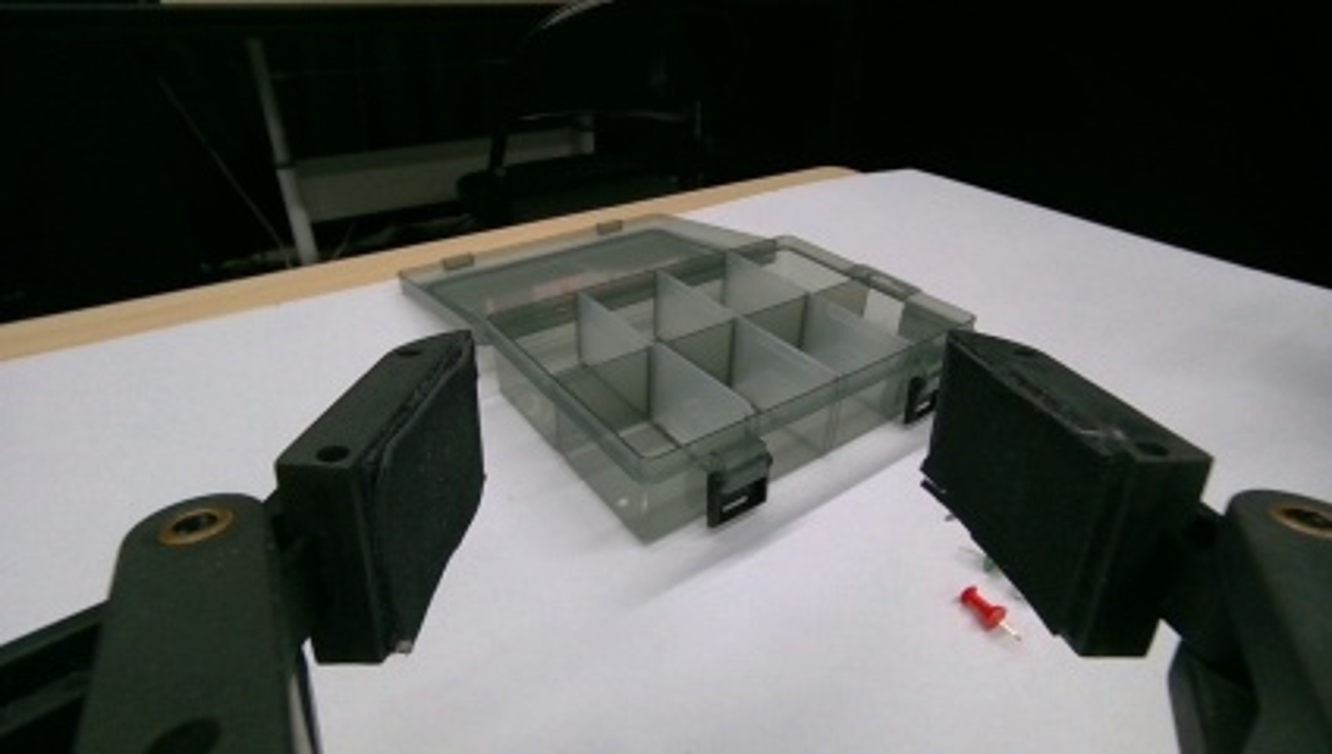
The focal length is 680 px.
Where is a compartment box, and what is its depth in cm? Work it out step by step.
Pixel: (708, 350)
Opposite edges: (519, 408), (954, 306)
Size in the image = √((954 − 519)² + (408 − 306)²) = 447 px
Physical size ≈ 21.6 cm
Distance = focal length × physical size ÷ size in the image = 680 × 21.6 ÷ 447 = 32.9 cm
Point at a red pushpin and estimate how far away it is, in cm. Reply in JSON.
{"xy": [991, 614], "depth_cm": 22.5}
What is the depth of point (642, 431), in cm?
30.8
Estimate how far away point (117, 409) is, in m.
0.306
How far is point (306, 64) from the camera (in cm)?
137.6
